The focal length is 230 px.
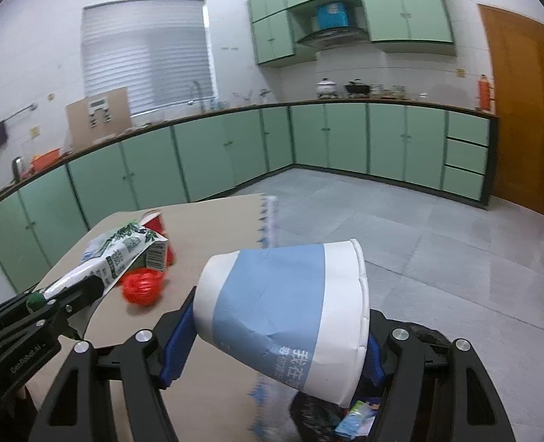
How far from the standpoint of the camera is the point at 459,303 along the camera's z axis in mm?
711

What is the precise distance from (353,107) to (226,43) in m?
1.706

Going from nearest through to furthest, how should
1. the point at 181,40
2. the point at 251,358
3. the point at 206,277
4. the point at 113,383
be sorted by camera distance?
the point at 251,358 < the point at 206,277 < the point at 113,383 < the point at 181,40

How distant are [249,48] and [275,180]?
72.09 inches

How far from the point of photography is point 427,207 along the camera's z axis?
1.477 m

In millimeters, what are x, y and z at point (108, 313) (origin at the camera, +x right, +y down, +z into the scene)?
(-246, 137, 266)

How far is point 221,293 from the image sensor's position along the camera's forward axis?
0.298 feet

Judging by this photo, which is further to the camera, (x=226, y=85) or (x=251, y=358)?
(x=226, y=85)

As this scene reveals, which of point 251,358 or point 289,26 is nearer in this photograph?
point 251,358

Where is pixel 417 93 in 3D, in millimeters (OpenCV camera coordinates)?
(1474, -1308, 1779)

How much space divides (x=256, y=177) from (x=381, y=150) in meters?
1.253

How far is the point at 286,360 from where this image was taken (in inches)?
2.74

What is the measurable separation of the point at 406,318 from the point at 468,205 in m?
1.394

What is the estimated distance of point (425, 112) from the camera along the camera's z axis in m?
1.424

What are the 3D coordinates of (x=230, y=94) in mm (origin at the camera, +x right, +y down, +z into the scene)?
(-487, -1480, 2419)

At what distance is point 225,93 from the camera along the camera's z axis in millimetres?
2380

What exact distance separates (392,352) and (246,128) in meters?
2.247

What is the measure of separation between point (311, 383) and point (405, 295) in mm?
983

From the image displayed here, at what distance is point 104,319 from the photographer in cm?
25.4

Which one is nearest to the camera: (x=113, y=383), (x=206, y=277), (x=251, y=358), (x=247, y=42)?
(x=251, y=358)

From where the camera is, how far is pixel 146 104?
5.967 ft

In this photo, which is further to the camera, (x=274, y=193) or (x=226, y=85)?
(x=226, y=85)

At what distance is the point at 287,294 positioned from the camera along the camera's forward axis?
0.087m
